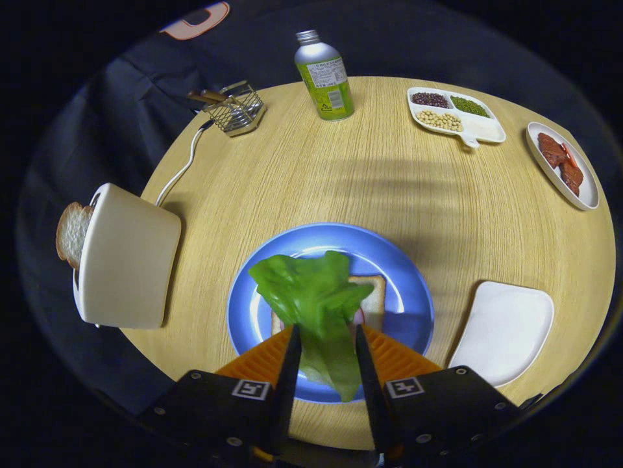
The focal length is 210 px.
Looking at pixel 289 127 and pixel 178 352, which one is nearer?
pixel 178 352

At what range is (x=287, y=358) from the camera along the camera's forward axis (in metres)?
0.097

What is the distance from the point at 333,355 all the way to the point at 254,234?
19.7cm

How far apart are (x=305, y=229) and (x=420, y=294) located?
133 millimetres

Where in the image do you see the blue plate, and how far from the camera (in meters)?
(407,286), 0.177 meters

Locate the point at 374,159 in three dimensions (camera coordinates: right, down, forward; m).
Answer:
(0.082, -0.116, 0.262)

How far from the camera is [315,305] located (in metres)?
0.147

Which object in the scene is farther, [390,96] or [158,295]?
[390,96]

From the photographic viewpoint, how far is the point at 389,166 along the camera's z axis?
0.251 m

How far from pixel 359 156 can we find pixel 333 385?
297mm

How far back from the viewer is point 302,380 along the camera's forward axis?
0.577 ft

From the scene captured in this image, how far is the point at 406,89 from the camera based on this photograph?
30.7cm

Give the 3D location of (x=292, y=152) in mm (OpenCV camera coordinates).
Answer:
(-32, -146, 311)

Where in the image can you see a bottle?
(326,76)

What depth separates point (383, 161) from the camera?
0.256 metres

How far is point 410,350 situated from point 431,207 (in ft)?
0.607

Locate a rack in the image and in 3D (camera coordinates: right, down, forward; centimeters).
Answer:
(237,110), at (-14.2, -26.2, 31.4)

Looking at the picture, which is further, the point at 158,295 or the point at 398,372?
the point at 158,295

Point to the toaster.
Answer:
(124, 260)

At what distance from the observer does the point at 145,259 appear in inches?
9.53

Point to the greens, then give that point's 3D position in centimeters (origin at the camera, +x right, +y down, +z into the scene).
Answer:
(315, 305), at (0.2, 6.0, 14.7)

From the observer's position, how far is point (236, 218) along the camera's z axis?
29.5 cm

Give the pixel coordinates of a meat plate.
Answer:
[561, 166]
